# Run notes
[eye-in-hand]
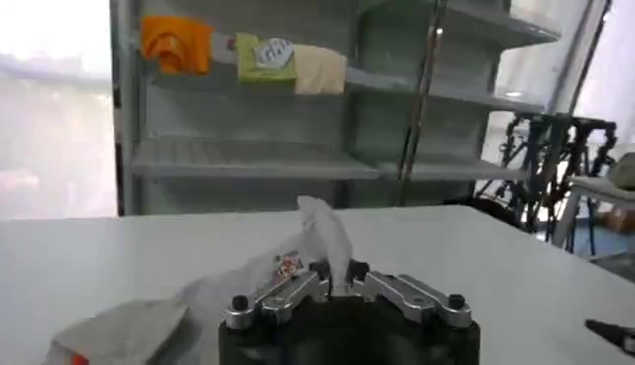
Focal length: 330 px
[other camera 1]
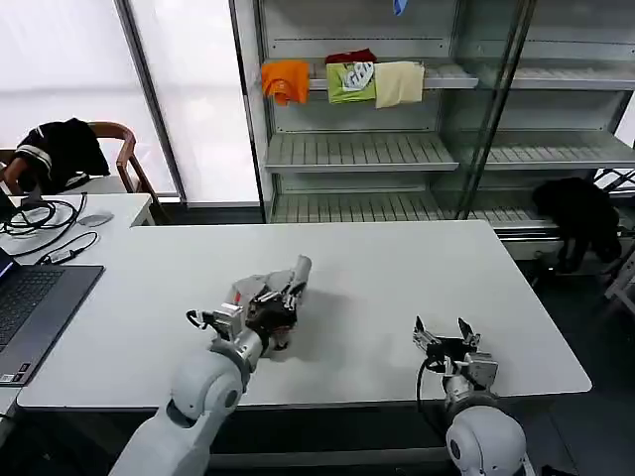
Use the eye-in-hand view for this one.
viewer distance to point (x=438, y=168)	1.60 m
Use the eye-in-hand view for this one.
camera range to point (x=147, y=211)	1.37 m
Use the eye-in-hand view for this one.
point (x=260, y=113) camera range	1.46 m
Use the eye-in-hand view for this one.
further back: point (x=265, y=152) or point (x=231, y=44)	point (x=265, y=152)
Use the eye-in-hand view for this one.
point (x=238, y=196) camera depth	1.50 m
